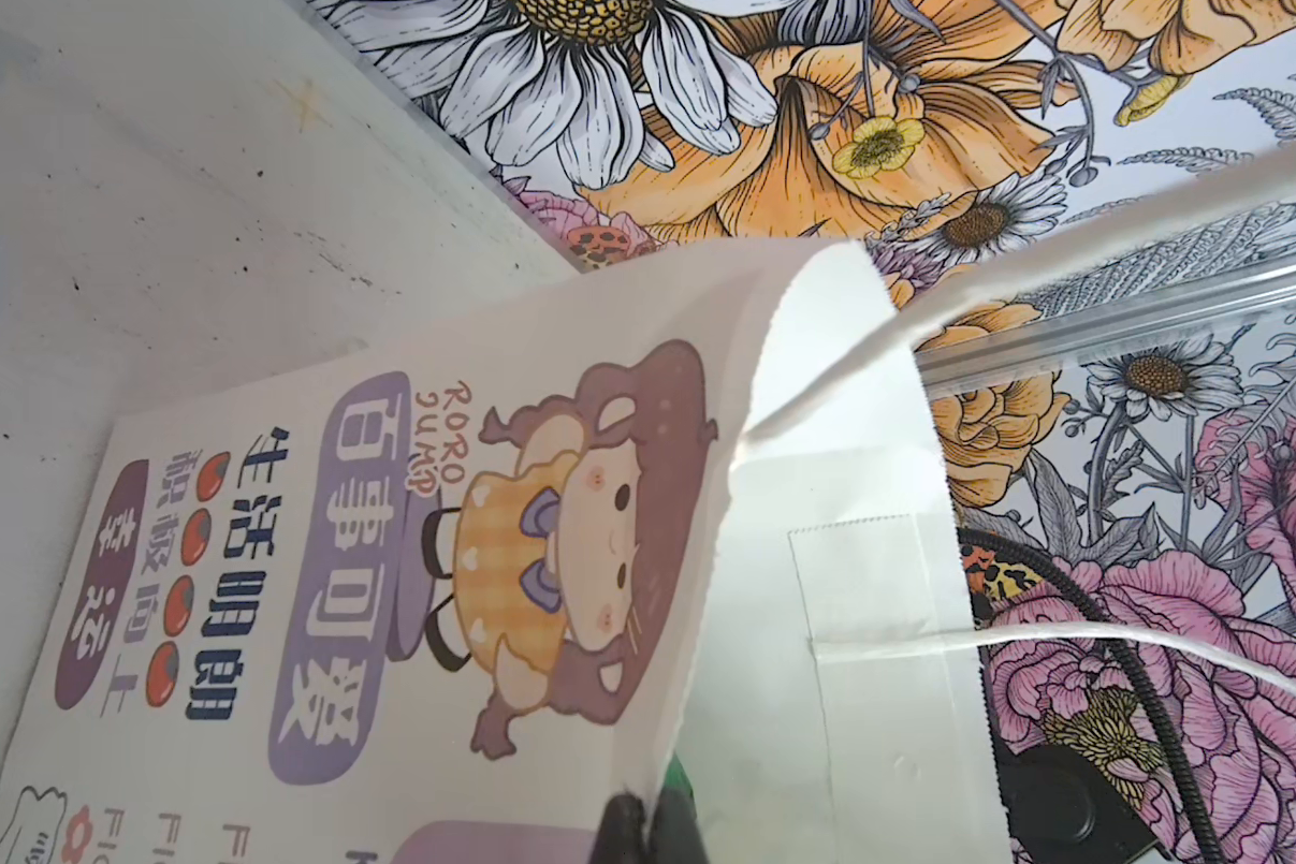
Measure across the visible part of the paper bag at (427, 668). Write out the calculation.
True size ≈ 29.8 cm
Opposite edges: (36, 672), (973, 664)
Size in the image = √((973 − 36)² + (672 − 664)²) = 937 px
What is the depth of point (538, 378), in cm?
15.8
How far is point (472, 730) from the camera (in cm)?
13.3
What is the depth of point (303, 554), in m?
0.18
